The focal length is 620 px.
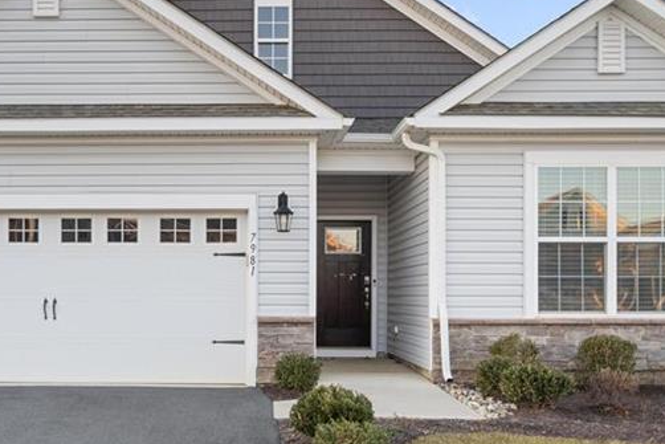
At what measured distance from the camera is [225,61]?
8560mm

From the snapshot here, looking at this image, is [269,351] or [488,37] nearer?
[269,351]

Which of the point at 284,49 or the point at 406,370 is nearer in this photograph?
the point at 406,370

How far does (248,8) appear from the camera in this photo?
11.8 m

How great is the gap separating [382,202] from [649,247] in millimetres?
4286

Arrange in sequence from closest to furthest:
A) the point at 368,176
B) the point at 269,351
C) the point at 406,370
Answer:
the point at 269,351 < the point at 406,370 < the point at 368,176

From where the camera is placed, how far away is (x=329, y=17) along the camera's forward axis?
470 inches

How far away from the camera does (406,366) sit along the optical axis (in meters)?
10.1

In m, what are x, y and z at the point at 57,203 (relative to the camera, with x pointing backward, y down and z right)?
(-7.96, -0.25, -3.71)

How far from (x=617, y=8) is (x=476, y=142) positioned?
2.63 m

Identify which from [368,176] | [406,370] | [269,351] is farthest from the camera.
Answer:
[368,176]

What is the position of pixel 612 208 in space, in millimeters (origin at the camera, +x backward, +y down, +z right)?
(-9142, -114, 3697)

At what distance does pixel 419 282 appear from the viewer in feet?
31.8

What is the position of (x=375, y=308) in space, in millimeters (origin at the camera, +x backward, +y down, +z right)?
(-11625, 1631, 744)

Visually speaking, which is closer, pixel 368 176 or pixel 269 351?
pixel 269 351

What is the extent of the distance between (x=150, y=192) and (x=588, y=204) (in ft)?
19.5

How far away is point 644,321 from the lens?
9.01m

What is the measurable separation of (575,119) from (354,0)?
499 cm

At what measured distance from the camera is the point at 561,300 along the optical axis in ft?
29.5

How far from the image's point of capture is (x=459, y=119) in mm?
8825

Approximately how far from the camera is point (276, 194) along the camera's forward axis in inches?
333

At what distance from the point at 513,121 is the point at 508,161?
1.84 feet

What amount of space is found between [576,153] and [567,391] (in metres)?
3.49
